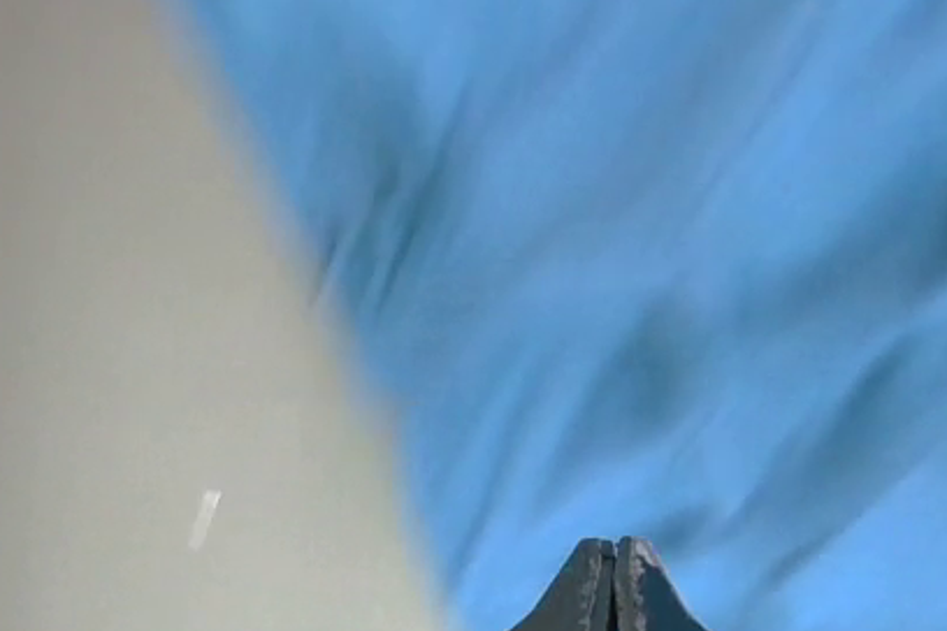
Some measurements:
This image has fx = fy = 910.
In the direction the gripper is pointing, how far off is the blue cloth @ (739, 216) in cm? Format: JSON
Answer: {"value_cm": 11.8}
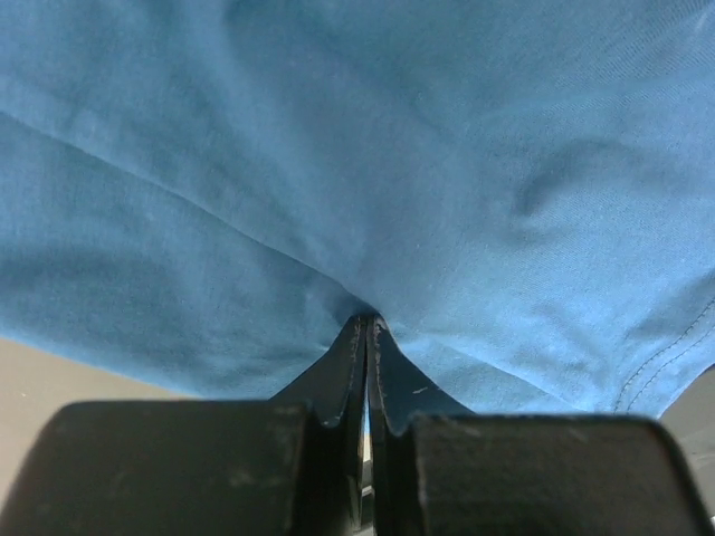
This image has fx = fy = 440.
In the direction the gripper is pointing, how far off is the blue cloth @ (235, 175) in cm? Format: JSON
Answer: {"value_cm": 1.2}
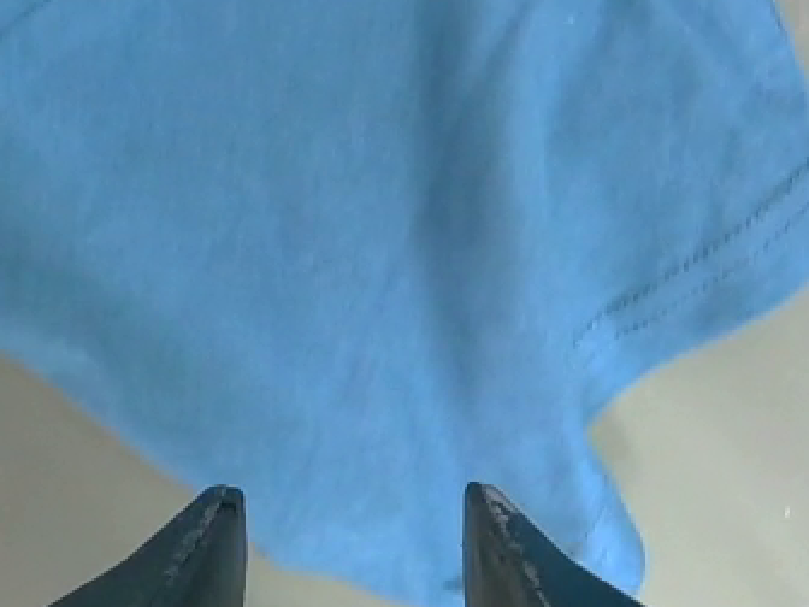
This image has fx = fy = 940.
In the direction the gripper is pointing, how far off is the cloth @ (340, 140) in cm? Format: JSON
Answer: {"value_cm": 8.0}
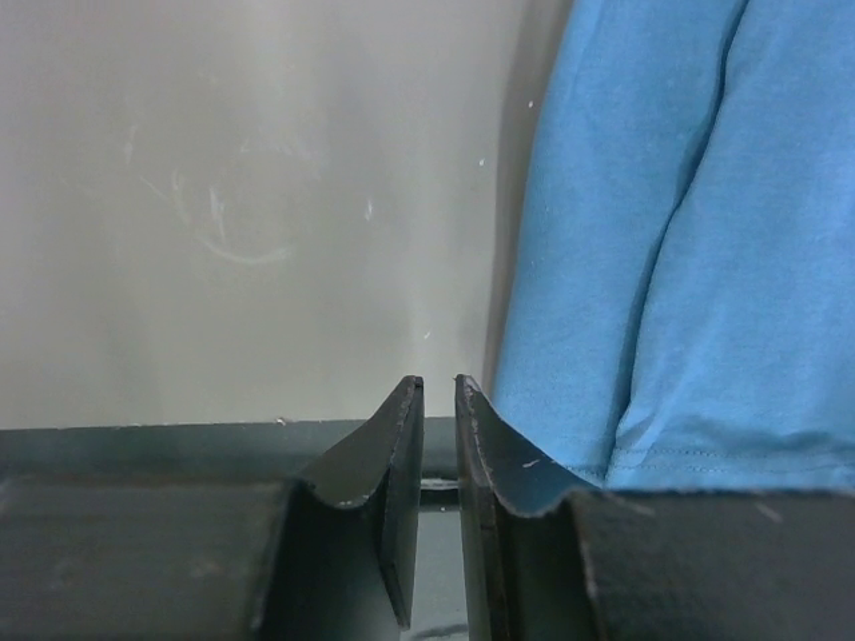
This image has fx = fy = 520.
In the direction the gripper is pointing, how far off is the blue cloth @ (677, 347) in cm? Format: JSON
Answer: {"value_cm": 3.0}
